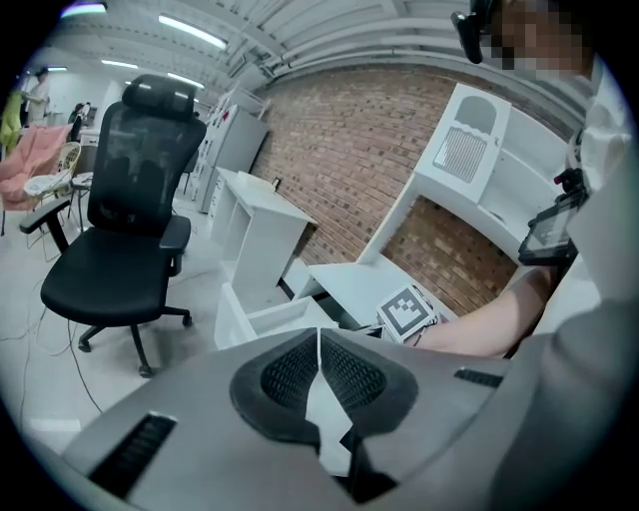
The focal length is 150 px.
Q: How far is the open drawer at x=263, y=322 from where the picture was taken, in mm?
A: 391 mm
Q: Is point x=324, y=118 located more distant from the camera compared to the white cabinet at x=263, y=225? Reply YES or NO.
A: YES
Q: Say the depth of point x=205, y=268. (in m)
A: 1.114 m
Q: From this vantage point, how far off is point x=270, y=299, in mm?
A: 1218 mm
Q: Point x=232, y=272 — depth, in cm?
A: 112.9 cm
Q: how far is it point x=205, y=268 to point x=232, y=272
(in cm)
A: 27.0 cm
